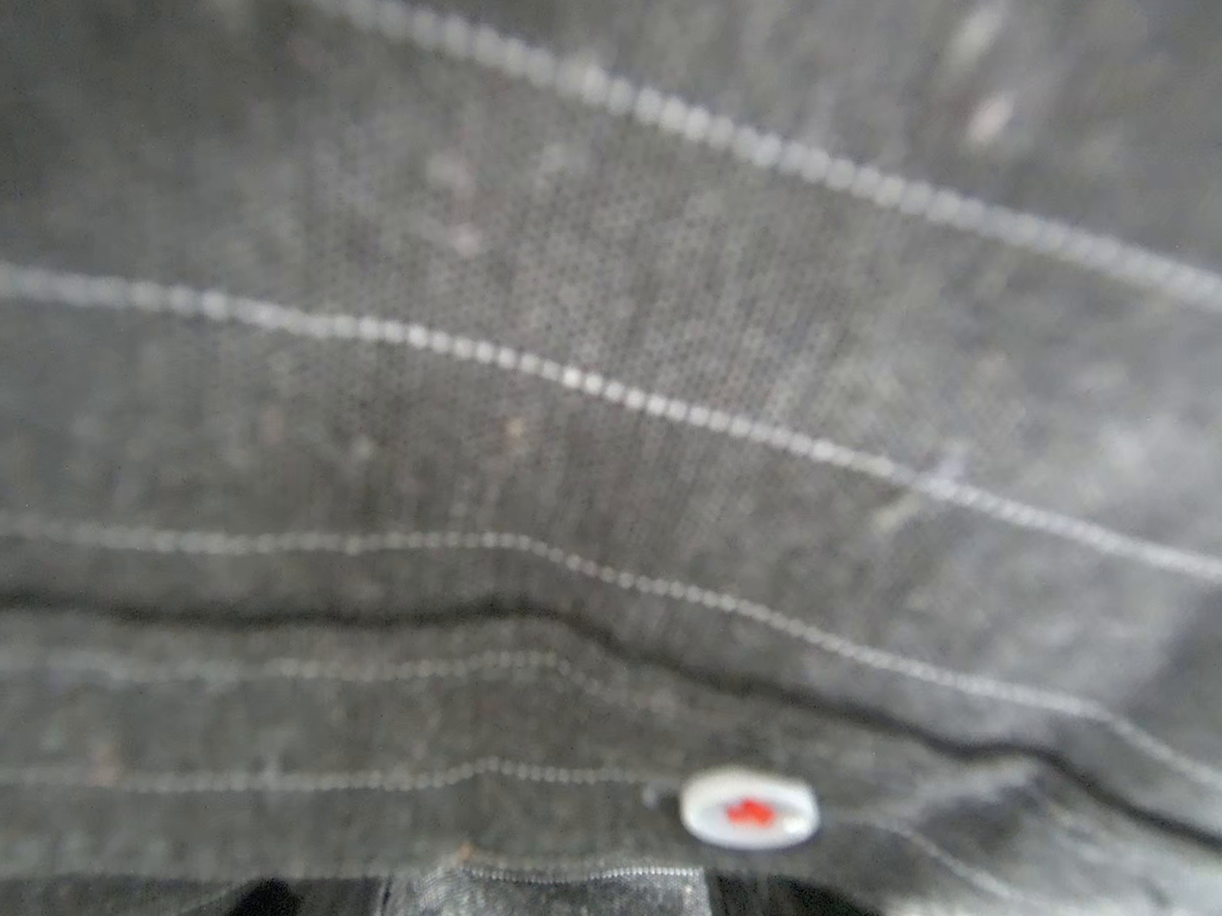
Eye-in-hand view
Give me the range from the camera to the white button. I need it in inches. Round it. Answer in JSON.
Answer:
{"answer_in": 3}
